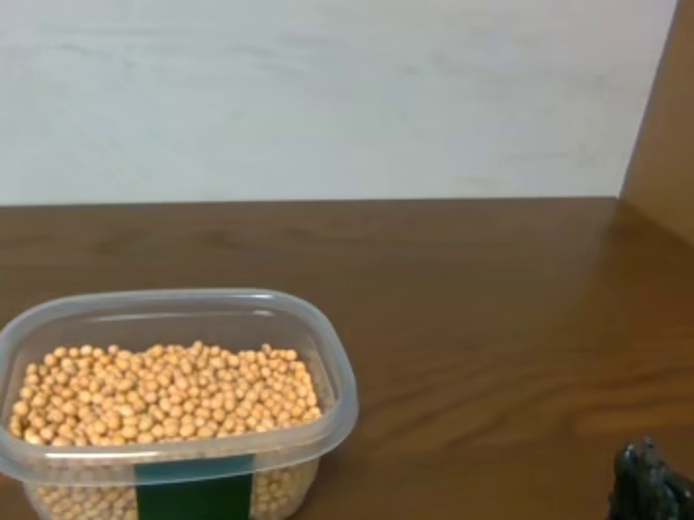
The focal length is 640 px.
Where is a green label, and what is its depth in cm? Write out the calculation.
Pixel: (194, 513)
Edge pixels: (137, 502), (249, 502)
Apparent size = 249 - 137 = 112 px
Actual size ≈ 4.5 cm
Distance = focal length · actual size / apparent size = 640 · 4.5 / 112 = 25.7 cm
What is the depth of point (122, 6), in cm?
51.5
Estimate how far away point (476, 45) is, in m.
0.586
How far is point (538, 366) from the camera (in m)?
0.412
